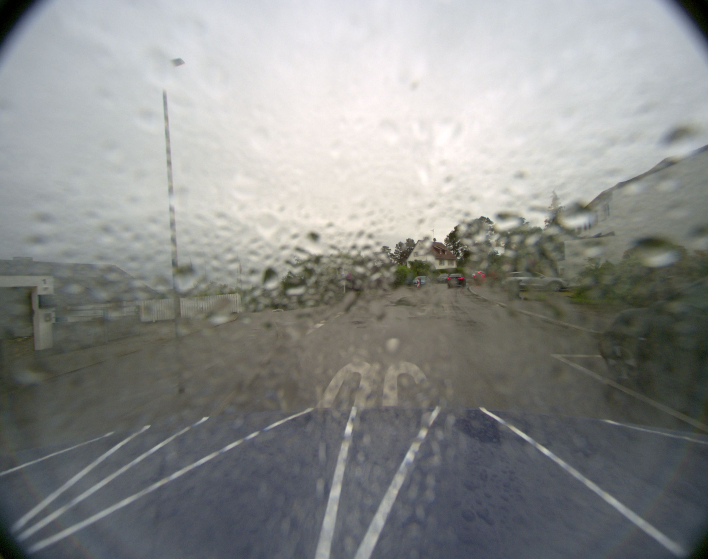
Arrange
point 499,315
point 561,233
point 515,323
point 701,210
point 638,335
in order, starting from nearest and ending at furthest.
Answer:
1. point 638,335
2. point 499,315
3. point 515,323
4. point 701,210
5. point 561,233

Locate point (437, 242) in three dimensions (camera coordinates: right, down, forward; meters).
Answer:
(22.85, -11.07, 69.50)

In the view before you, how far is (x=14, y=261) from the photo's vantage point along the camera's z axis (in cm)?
1436

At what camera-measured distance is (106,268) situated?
1776 centimetres

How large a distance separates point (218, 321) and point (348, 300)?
1076cm

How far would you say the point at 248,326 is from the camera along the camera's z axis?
31.2 ft

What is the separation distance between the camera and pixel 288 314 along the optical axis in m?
13.7

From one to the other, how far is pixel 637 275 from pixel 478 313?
18.5ft

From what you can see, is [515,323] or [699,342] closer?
[699,342]

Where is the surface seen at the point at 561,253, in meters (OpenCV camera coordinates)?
(20.78, -2.94, 25.05)

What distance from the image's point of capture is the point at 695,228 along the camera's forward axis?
17.4 metres

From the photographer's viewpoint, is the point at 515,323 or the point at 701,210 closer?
the point at 515,323

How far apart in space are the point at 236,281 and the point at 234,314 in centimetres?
214

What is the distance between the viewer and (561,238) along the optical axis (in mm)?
25090

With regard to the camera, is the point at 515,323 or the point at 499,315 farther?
the point at 515,323

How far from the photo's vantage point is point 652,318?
9.50ft

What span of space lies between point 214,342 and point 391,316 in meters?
6.73

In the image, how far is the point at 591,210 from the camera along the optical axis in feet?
79.3

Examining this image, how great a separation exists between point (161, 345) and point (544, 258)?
104 ft

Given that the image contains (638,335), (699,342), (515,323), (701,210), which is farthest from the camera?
(701,210)

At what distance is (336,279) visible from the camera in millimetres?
21655

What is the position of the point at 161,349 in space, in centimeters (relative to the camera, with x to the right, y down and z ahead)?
(-521, 182, 669)

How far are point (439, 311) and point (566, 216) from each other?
25.1 meters
